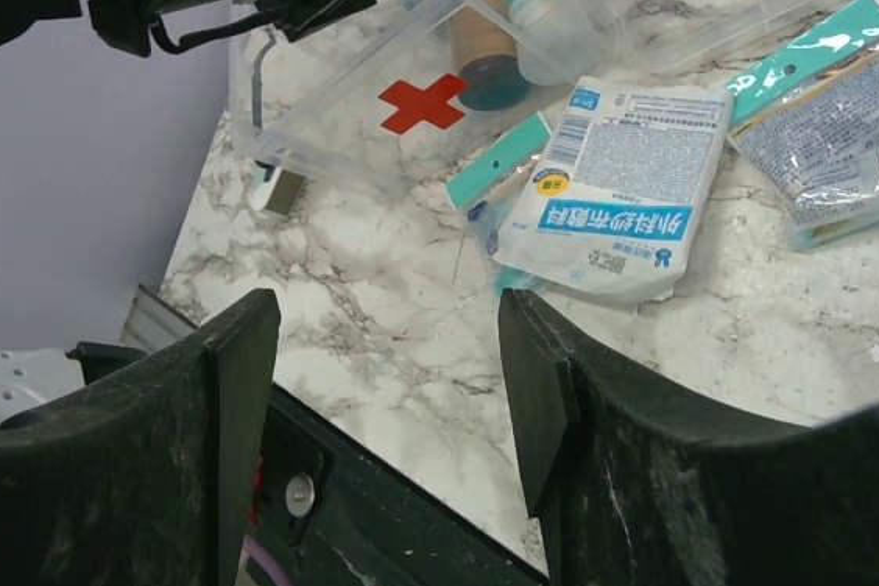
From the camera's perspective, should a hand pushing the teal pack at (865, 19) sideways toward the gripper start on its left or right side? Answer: right
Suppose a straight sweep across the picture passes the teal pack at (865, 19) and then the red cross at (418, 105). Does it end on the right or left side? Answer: left
